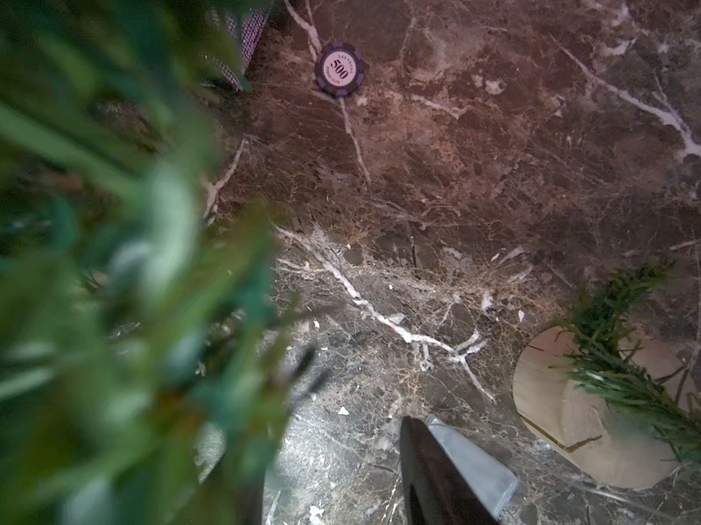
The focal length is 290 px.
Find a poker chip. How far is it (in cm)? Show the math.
Location: (340, 66)
Endpoints: (320, 87), (358, 52)
Apparent size = sqrt((358 - 320)^2 + (87 - 52)^2) = 52 px
True size ≈ 4.1 cm
Distance = focal length * true size / apparent size = 290 * 4.1 / 52 = 22.9 cm
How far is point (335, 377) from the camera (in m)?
0.240
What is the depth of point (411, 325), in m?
0.242
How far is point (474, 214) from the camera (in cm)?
24.4
